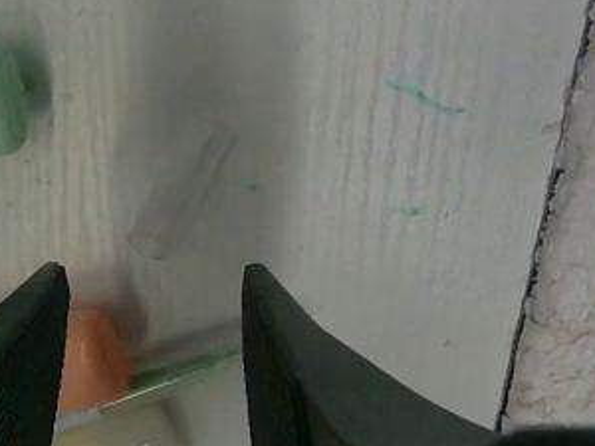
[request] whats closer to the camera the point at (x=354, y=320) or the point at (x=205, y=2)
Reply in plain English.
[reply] Pretty sure it's the point at (x=205, y=2).
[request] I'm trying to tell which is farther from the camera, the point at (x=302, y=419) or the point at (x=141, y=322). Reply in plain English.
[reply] the point at (x=141, y=322)
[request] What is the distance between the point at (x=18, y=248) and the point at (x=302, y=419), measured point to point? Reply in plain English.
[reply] Just about 11.7cm.
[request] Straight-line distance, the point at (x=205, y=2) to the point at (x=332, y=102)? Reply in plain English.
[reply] The distance is about 3.4cm.
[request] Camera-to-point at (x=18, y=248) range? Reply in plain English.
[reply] Looks like 17.6cm.
